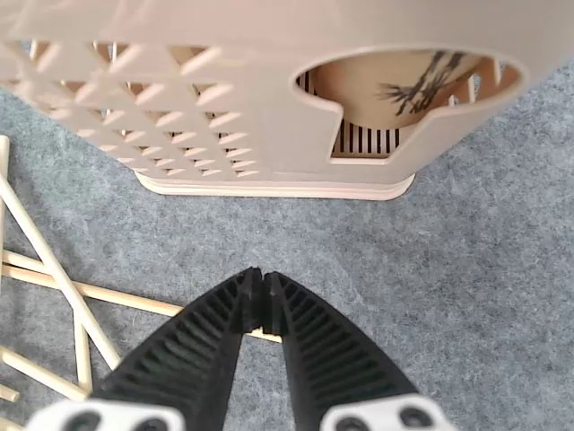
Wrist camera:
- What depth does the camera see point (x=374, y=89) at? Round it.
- 10 centimeters.
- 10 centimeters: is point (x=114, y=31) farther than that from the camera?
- nope
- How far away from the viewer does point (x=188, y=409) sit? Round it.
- Estimated at 7 centimeters.
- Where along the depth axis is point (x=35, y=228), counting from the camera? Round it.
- Point (x=35, y=228) sits about 20 centimeters away.
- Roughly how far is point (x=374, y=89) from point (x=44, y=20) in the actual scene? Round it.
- Approximately 7 centimeters.
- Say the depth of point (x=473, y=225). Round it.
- Somewhere near 20 centimeters.
